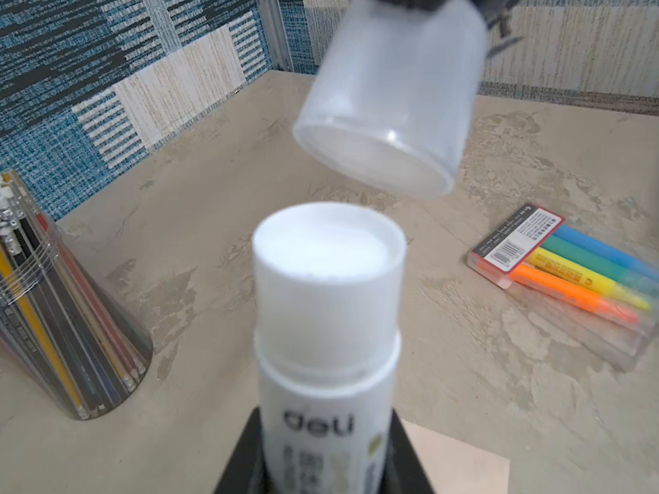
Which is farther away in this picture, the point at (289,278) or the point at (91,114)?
The point at (91,114) is the farther one.
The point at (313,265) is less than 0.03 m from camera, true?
No
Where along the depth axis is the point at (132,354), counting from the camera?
Its depth is about 0.332 m.
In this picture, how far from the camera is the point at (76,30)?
Roughly 0.519 m from the viewpoint.
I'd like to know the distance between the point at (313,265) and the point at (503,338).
I'd say 0.302 m.
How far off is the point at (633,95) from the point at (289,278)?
Around 0.655 m.
